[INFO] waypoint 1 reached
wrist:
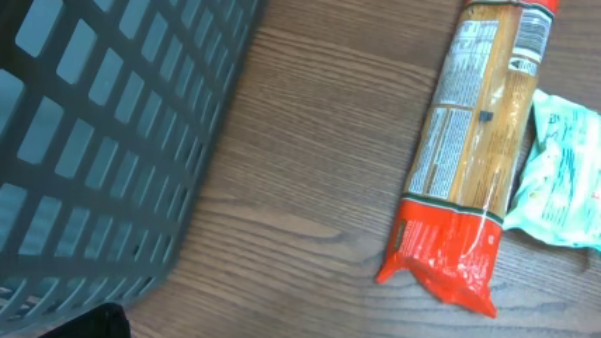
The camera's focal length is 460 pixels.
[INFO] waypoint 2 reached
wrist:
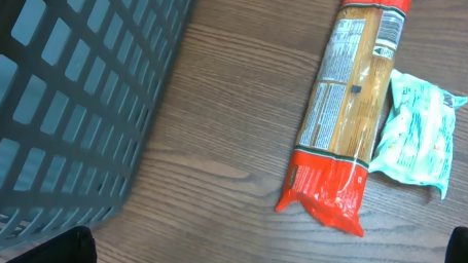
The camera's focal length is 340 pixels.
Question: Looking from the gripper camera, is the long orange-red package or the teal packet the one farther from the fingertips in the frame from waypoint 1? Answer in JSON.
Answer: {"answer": "teal packet"}

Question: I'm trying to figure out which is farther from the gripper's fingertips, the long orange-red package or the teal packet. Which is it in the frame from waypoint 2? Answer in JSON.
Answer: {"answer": "teal packet"}

